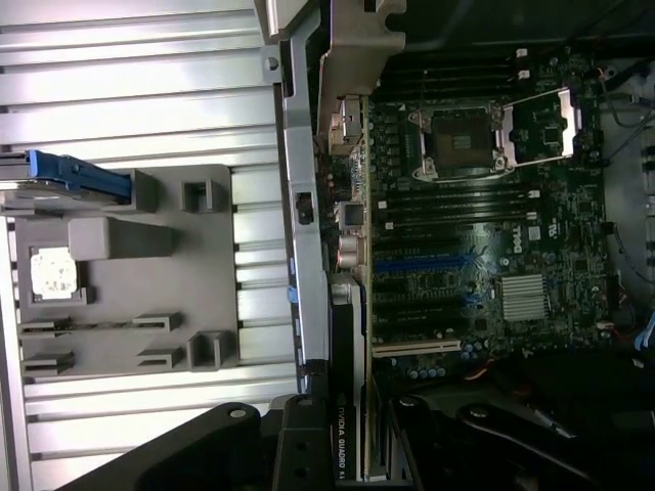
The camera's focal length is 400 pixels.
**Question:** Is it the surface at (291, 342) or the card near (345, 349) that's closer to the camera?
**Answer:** The card near (345, 349).

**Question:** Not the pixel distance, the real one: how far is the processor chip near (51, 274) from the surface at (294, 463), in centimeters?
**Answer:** About 40.9 centimeters.

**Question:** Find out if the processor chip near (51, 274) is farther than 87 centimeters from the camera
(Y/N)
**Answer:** N.

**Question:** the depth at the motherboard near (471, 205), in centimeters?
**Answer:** About 39.8 centimeters.

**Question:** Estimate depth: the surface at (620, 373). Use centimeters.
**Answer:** About 32.7 centimeters.

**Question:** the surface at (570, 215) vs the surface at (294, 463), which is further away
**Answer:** The surface at (570, 215).

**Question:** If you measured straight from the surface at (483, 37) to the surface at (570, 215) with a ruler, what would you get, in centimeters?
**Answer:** About 19.5 centimeters.

